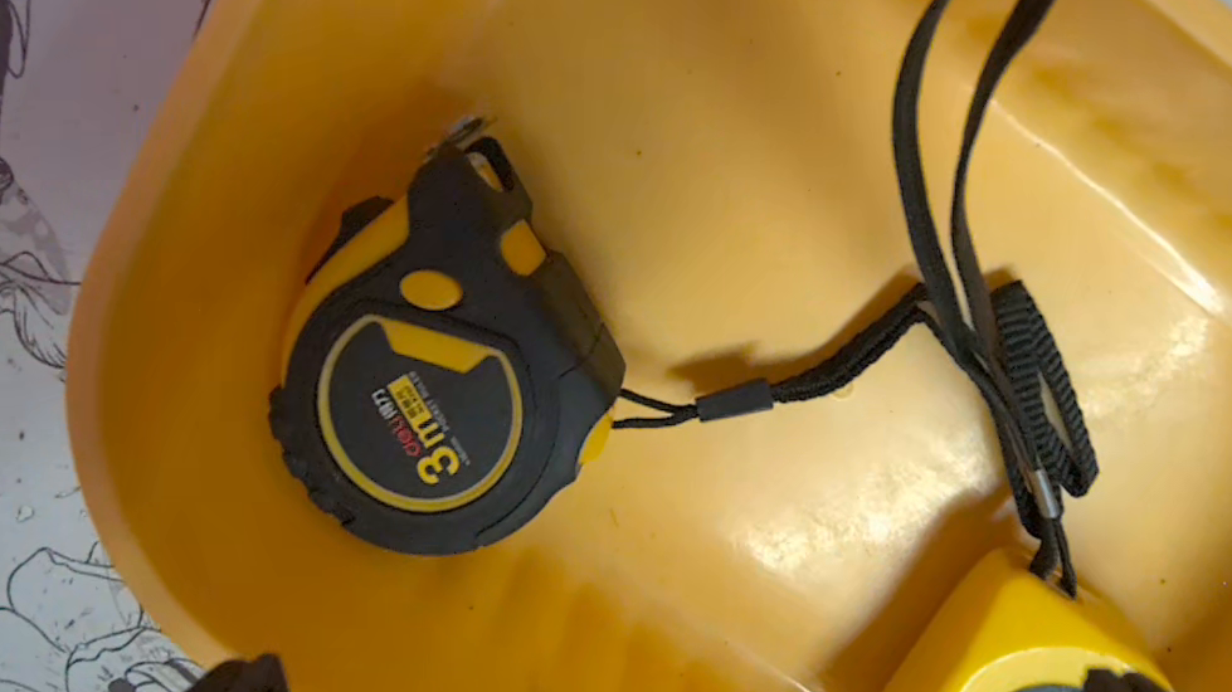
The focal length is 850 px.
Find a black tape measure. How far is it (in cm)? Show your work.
Position in the image: (452, 368)
Endpoints: (339, 229), (539, 511)
Size in the image = sqrt((539 - 339)**2 + (511 - 229)**2) = 346 px
Physical size ~ 6.2 cm
Distance = focal length * physical size / size in the image = 850 * 6.2 / 346 = 15.2 cm
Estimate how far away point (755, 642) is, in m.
0.20
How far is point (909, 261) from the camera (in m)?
0.18
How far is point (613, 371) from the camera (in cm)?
16.6
